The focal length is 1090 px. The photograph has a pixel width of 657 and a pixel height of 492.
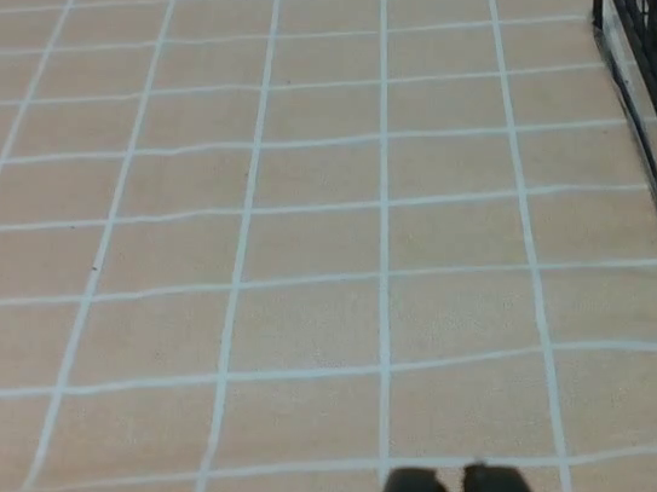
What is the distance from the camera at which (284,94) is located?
17.47 inches

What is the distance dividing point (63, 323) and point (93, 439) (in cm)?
5.2

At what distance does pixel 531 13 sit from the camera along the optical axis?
0.473 meters

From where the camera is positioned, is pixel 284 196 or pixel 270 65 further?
pixel 270 65

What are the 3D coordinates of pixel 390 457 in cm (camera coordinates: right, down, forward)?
(1.7, 5.8, 29.5)

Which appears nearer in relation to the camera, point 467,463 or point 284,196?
point 467,463

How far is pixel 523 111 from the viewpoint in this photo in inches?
16.40

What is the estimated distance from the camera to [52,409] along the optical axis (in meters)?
0.324

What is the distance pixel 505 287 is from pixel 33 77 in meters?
0.237

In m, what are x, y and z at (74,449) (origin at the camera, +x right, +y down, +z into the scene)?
(-0.070, 0.057, 0.310)

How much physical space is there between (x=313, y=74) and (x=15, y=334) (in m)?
0.168

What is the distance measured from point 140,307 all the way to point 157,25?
0.188m

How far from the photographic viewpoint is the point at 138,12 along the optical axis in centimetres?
50.9

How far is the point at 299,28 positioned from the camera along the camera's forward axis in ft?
1.588

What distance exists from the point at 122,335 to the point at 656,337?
0.534 feet

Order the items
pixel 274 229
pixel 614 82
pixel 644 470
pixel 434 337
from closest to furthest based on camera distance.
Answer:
pixel 644 470 → pixel 434 337 → pixel 274 229 → pixel 614 82

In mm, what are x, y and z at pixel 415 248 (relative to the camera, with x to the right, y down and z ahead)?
(29, 1, 361)

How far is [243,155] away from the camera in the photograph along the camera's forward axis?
414 millimetres

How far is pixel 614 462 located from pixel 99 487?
0.451 ft

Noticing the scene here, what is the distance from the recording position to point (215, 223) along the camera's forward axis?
38.4 centimetres

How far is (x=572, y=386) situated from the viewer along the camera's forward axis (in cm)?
30.7

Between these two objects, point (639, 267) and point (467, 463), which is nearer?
point (467, 463)

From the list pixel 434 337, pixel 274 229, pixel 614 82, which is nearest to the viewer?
pixel 434 337
